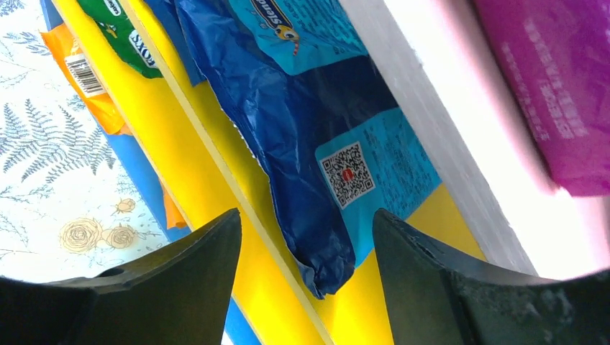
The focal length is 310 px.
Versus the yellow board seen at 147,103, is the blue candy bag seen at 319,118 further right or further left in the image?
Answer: Right
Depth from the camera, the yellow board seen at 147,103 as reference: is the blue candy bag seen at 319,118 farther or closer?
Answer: Closer
